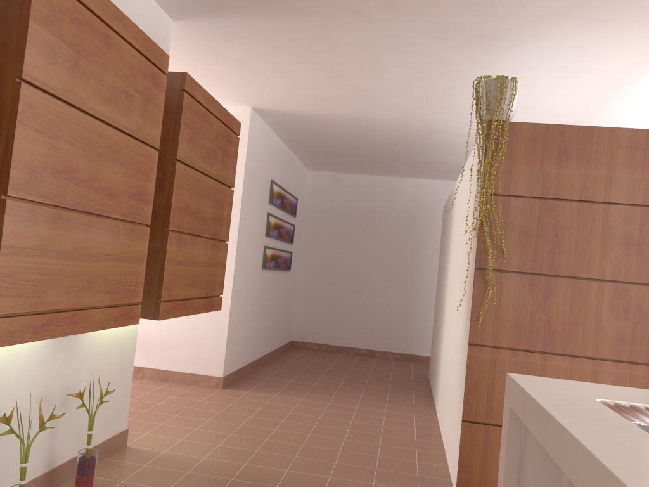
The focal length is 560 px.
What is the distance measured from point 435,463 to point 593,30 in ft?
8.59

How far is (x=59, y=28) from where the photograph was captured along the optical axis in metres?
1.75

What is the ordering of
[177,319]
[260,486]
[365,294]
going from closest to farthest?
[260,486]
[177,319]
[365,294]

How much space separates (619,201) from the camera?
2.90m

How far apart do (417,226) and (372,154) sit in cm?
163

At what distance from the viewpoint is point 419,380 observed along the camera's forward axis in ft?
20.6

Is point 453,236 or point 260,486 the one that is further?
point 453,236

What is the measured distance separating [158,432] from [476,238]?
2.28m

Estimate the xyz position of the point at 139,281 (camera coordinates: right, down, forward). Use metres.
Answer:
(-0.80, 0.16, 2.42)

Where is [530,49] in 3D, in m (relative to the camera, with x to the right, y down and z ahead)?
(1.19, -1.12, 3.25)

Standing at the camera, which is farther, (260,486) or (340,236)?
(340,236)

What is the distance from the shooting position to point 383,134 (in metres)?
5.51

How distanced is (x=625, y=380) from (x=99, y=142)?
2.69 metres

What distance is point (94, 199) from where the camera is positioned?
6.65 ft

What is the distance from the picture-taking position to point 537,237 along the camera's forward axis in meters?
2.94

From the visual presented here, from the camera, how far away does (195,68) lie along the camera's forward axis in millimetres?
4146

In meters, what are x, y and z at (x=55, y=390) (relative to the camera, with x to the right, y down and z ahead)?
(-1.20, 0.66, 2.52)

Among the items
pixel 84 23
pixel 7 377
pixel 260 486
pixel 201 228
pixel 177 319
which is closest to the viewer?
pixel 84 23

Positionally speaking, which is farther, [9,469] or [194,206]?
[194,206]

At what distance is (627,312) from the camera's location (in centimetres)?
286

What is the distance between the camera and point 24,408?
232 cm

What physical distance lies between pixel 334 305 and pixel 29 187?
6.30m

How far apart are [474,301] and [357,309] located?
4841 millimetres
